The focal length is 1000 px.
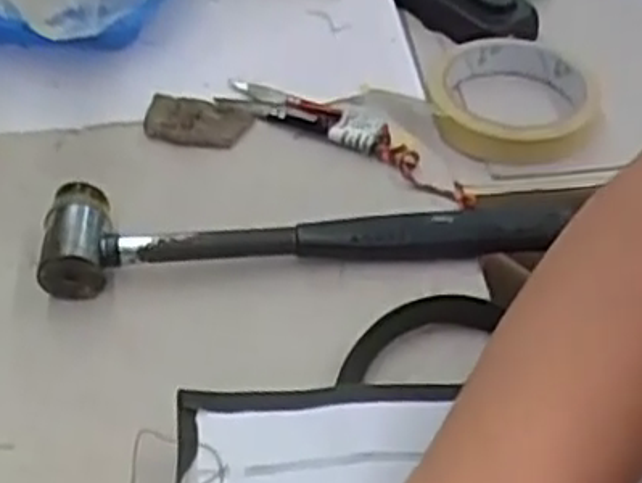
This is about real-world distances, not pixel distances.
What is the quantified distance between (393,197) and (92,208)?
144mm

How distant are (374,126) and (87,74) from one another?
7.09 inches

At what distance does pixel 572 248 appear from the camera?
35.2 cm

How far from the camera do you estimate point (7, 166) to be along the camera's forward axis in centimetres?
52.3

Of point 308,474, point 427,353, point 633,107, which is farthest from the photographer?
point 633,107

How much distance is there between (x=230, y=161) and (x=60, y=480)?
19.6 cm

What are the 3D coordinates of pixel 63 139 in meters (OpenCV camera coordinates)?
(-0.135, -0.053, 0.532)

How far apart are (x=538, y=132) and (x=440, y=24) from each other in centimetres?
13.7

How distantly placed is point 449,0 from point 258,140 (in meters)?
0.175

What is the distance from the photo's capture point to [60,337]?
17.55 inches

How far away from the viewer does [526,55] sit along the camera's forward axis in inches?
23.19

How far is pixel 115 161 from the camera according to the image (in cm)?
52.6

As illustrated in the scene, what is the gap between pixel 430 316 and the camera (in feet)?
1.386

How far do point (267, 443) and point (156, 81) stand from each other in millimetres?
285

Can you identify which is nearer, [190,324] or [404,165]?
[190,324]

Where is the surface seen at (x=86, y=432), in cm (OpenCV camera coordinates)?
(-9.5, 7.7, 40.5)

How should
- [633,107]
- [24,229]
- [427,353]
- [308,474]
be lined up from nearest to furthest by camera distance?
1. [308,474]
2. [427,353]
3. [24,229]
4. [633,107]

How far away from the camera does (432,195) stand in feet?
1.623

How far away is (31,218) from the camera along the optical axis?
497 mm

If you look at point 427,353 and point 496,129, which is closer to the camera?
point 427,353

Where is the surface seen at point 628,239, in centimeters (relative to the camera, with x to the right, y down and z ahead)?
(10.4, -0.1, 33.8)

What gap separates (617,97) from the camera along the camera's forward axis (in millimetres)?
564

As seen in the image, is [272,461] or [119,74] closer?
[272,461]
